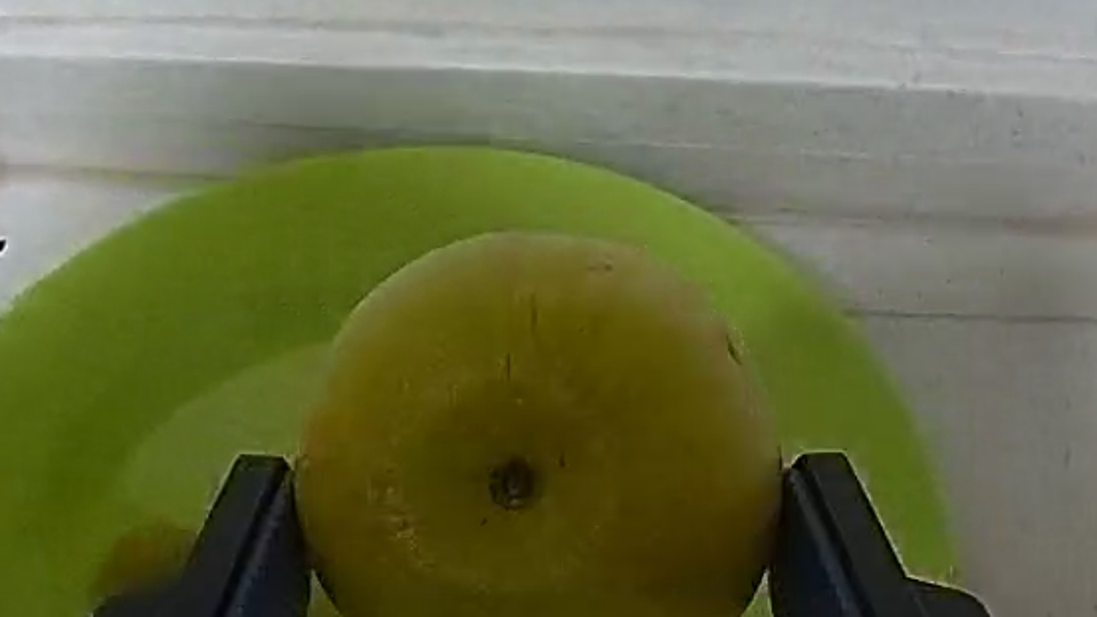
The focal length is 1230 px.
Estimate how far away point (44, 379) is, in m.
0.258
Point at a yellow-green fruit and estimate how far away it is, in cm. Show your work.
Location: (538, 449)
Opposite edges: (304, 431), (777, 514)
Apparent size = √((777 - 304)² + (514 - 431)²) = 480 px
True size ≈ 4.4 cm
Depth = focal length × true size / apparent size = 1230 × 4.4 / 480 = 11.3 cm
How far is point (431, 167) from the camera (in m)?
0.292
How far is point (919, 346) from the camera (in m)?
0.270
